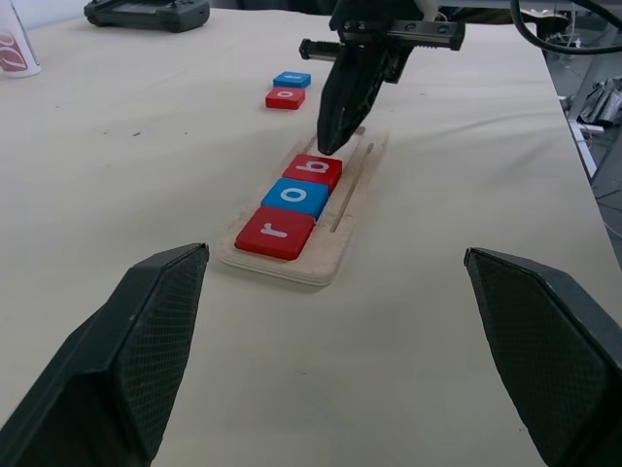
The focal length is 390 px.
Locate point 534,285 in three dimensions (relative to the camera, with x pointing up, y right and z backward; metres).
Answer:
(-0.009, 0.043, -0.074)

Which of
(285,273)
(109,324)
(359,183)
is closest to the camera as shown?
(109,324)

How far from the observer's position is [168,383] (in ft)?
0.244

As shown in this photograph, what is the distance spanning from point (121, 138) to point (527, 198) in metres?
0.307

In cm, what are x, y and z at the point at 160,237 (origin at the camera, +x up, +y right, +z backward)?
(0.0, -8.3, -21.1)

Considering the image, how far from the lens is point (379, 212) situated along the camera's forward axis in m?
0.228

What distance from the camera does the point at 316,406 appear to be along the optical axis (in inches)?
5.29

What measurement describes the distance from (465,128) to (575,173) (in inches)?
3.59

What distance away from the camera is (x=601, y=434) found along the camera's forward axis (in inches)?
2.37

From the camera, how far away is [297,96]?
35.2cm

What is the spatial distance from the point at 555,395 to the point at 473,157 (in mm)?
247

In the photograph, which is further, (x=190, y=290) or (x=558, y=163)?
(x=558, y=163)

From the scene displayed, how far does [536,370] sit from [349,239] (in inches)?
5.39

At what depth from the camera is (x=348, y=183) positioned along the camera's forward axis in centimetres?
24.4

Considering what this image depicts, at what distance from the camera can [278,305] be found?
0.568ft

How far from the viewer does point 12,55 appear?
1.364 feet

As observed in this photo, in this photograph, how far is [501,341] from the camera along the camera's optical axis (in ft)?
0.279

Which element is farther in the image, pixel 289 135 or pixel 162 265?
pixel 289 135

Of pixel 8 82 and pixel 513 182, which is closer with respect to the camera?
pixel 513 182

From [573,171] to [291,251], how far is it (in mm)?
222

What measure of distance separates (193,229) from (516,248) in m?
0.179

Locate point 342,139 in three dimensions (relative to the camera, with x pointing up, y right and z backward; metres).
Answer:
(0.063, 0.020, -0.245)

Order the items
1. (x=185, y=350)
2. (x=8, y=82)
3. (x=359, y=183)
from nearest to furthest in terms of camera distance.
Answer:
1. (x=185, y=350)
2. (x=359, y=183)
3. (x=8, y=82)
